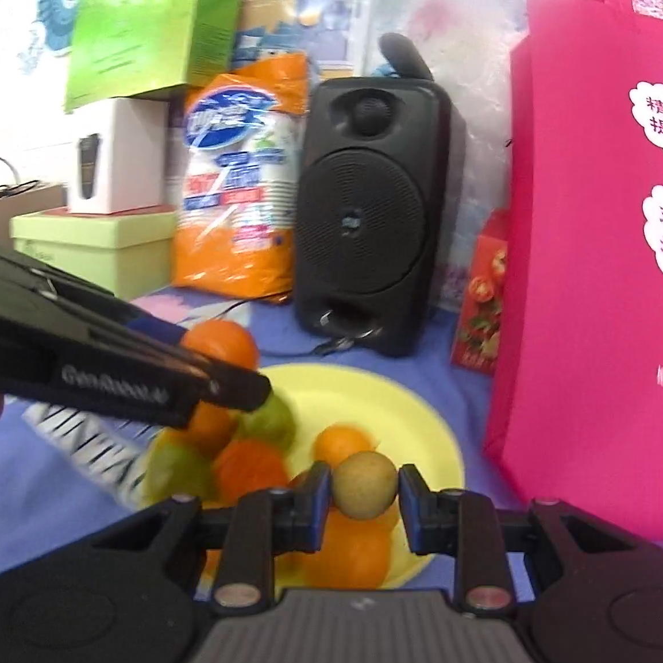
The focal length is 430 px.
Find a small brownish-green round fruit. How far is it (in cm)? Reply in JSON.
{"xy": [363, 486], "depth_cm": 12.4}
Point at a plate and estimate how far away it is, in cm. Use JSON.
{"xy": [415, 414], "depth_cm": 27.7}
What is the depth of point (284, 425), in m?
0.242
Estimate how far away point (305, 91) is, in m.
0.393
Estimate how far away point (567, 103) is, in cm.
21.5
